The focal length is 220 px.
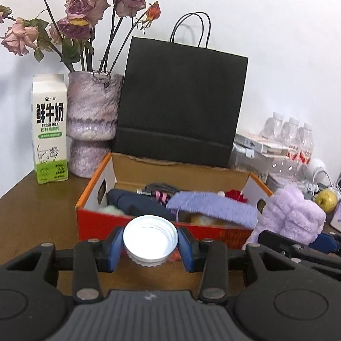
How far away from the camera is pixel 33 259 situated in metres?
0.076

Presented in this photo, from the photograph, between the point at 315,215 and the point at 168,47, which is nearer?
the point at 315,215

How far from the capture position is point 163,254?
0.439 ft

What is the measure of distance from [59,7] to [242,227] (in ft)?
2.170

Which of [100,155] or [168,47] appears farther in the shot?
[100,155]

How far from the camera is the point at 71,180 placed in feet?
1.443

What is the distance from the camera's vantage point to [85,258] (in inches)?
3.12

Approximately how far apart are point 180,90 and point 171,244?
350mm

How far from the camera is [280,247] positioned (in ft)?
0.495

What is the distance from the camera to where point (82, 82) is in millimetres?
378

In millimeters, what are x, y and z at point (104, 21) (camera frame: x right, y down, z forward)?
(-158, -384, 434)

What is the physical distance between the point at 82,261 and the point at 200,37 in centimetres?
52.9

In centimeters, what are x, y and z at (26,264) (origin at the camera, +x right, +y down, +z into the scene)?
(-6.2, 4.1, 7.2)

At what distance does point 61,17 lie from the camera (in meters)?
0.409

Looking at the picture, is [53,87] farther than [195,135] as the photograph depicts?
No

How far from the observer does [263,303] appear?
0.168ft

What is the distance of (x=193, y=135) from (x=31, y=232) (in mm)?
359

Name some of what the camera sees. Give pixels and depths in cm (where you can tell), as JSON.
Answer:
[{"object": "black paper bag", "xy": [181, 102], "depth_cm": 42.5}, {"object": "lilac cloth", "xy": [293, 217], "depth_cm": 15.7}, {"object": "purple knit cloth", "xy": [213, 207], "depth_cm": 31.4}, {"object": "milk carton", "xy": [49, 131], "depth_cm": 37.5}, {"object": "white screw cap", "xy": [150, 240], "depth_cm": 14.2}, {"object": "red cardboard box", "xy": [210, 233]}]
